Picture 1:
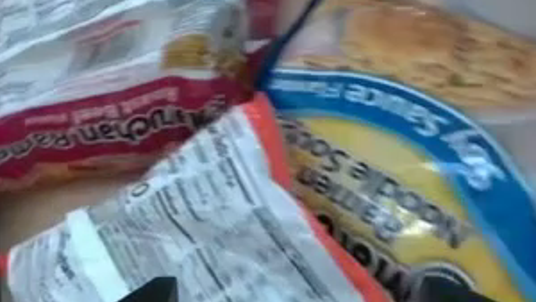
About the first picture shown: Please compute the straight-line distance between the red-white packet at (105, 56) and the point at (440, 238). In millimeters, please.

125 mm

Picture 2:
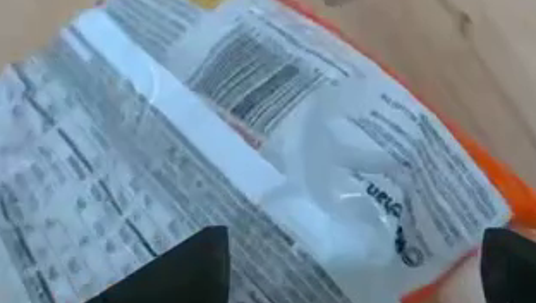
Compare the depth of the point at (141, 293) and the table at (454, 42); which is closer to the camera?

The point at (141, 293)

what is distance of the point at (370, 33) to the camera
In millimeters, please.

173 mm

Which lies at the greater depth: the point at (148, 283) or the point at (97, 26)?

The point at (97, 26)

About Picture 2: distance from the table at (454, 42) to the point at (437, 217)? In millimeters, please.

61 mm

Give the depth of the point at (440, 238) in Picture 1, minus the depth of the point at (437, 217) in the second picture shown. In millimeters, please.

41 mm

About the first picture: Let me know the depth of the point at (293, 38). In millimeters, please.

208 mm

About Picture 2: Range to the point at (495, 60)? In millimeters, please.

161 mm

